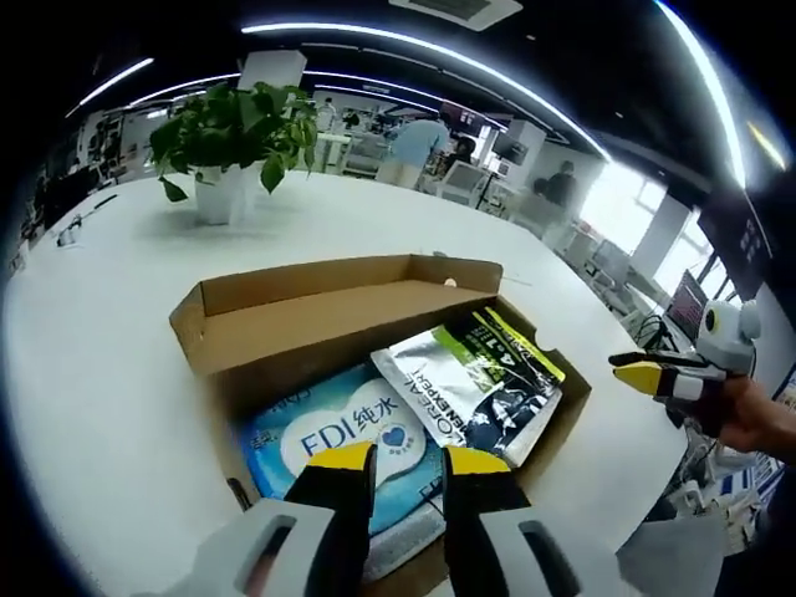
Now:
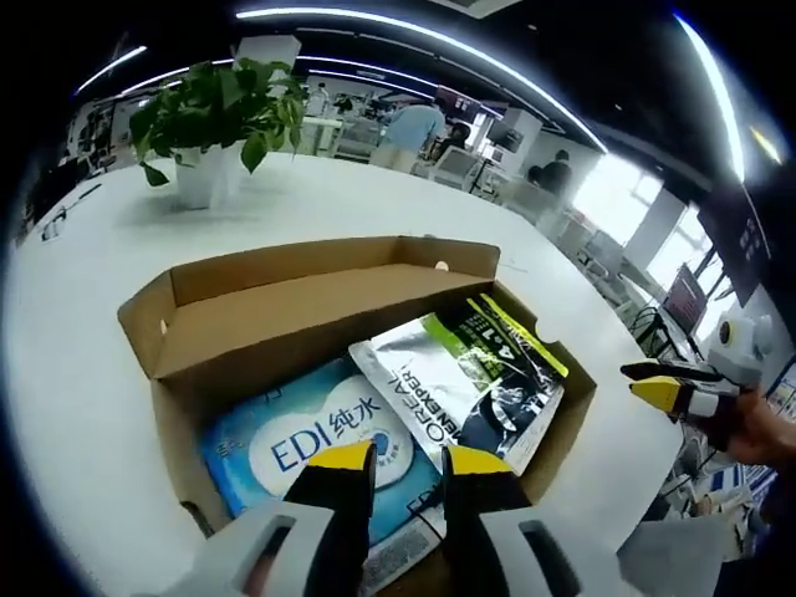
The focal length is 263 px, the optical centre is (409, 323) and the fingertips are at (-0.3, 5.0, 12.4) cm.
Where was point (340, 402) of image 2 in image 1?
[362, 401]
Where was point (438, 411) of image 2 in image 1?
[447, 409]
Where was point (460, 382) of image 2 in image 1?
[467, 384]
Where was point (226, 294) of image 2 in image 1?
[253, 306]
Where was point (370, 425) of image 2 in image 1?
[388, 421]
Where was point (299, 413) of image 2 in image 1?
[326, 410]
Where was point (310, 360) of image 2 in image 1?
[336, 364]
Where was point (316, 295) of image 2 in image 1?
[339, 309]
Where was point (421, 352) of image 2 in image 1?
[432, 359]
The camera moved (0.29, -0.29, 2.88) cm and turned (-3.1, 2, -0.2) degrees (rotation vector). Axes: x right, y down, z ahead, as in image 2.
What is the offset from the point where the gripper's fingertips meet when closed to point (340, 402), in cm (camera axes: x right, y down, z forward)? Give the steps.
Same point in image 1: (362, 401)
Lens distortion: small
With the camera's turn undone = (362, 401) rotated by (3.1, -2, 0.2) degrees = (353, 386)
Disparity in y = 386 - 402 = -16 px
Pixels from centre = 386 - 323 = 63 px
Depth = (focal length * move down - pixels from centre * move ahead) / disparity = (263 * (-0.29) - 63 * 2.88) / (-16) = (-76.27 - 181.44) / (-16) = -257.71 / (-16) = 16.1 cm
Right of the camera ≈ -4.5 cm
Down from the camera ≈ 5.1 cm
From the fingertips = (right, down, depth) - fingertips = (-4.5, 5.1, 16.1) - (-0.3, 5.0, 12.4) = (-4.2, 0.1, 3.7) cm
Would closing now pinch that exact spot? no
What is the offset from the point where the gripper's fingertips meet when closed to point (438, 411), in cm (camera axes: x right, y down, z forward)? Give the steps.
Same point in image 1: (447, 409)
Lens distortion: small
With the camera's turn undone = (447, 409) rotated by (3.1, -2, 0.2) degrees = (437, 393)
Disparity in y = 393 - 411 = -18 px
Pixels from centre = 393 - 323 = 70 px
Depth = (focal length * move down - pixels from centre * move ahead) / disparity = (263 * (-0.29) - 70 * 2.88) / (-18) = (-76.27 - 201.6) / (-18) = -277.87 / (-18) = 15.4 cm
Right of the camera ≈ 1.8 cm
Down from the camera ≈ 5.4 cm
From the fingertips = (right, down, depth) - fingertips = (1.8, 5.4, 15.4) - (-0.3, 5.0, 12.4) = (2.1, 0.4, 3.0) cm
Would closing now pinch that exact spot? no
